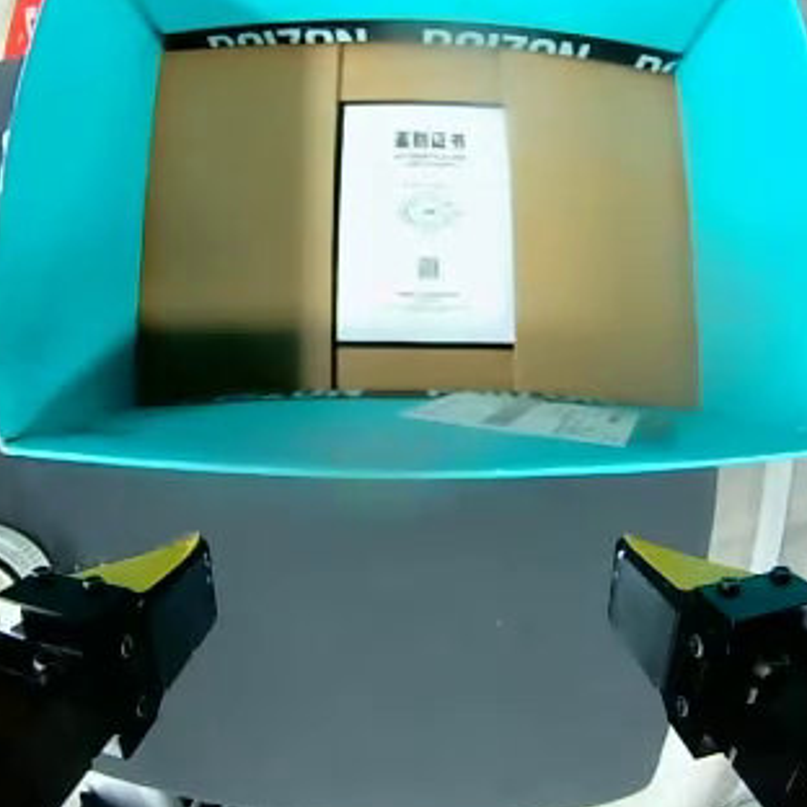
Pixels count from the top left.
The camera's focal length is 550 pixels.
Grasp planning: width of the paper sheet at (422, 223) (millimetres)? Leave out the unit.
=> 113
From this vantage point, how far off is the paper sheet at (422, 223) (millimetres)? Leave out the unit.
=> 348
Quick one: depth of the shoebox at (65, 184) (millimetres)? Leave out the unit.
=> 241
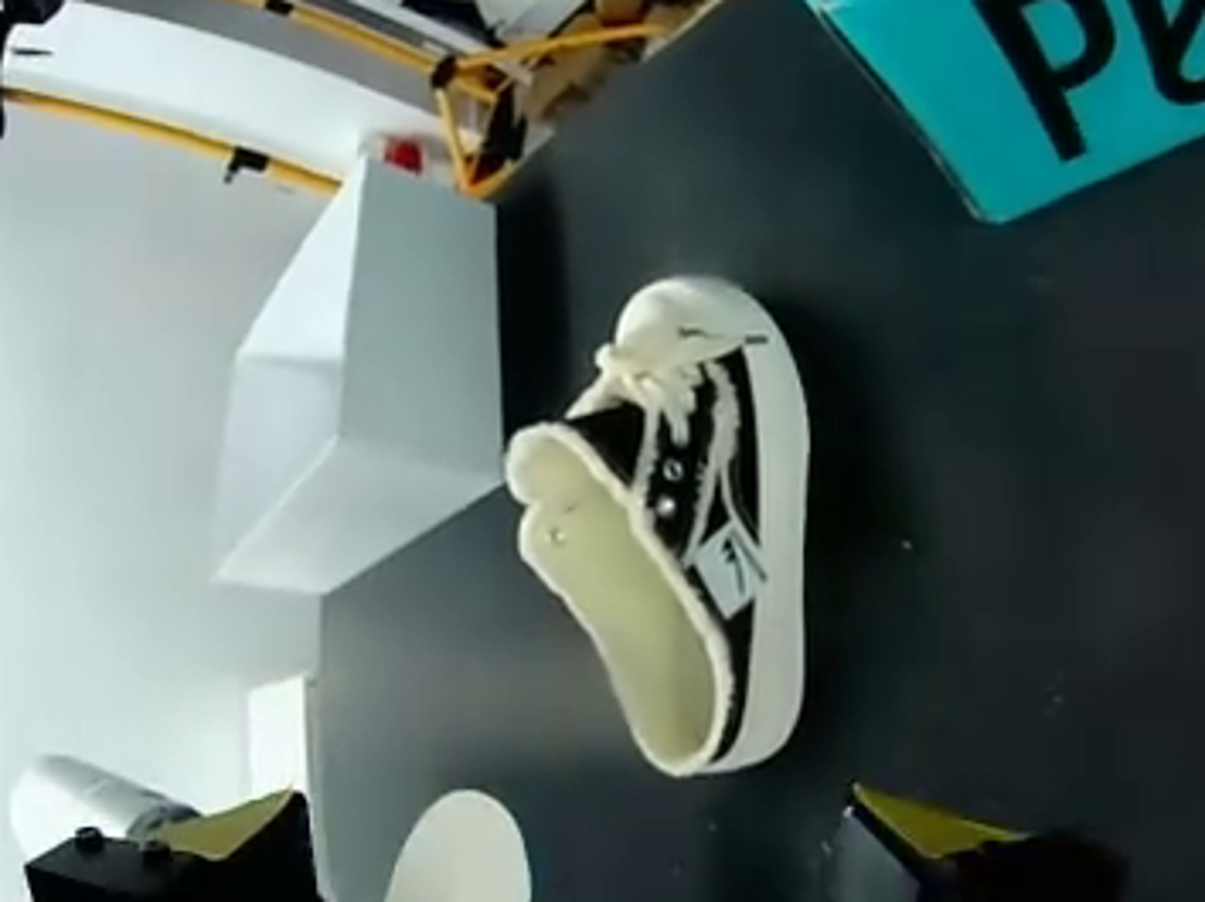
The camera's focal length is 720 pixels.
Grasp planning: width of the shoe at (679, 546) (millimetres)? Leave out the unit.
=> 136
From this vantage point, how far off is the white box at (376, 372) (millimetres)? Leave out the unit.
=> 493
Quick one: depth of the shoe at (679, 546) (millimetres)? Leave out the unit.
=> 295
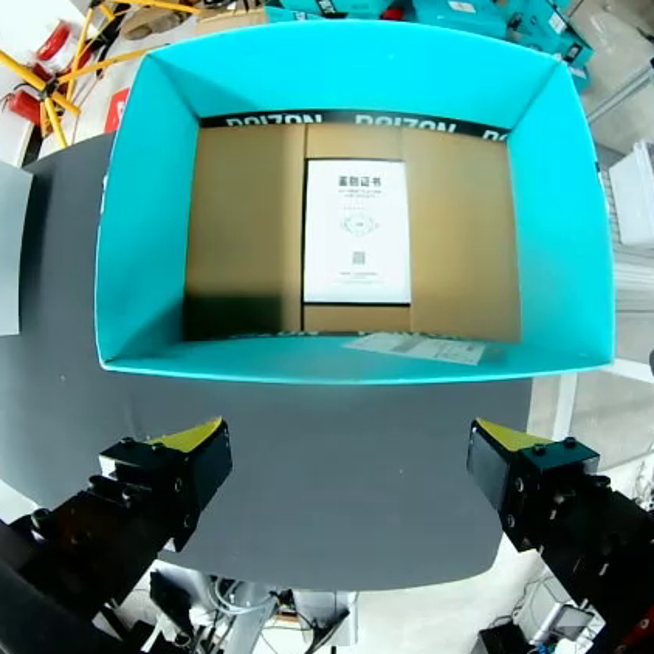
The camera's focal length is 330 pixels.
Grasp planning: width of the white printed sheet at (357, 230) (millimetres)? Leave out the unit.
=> 113
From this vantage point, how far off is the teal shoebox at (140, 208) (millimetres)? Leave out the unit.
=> 238
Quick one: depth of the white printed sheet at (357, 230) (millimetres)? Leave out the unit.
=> 347
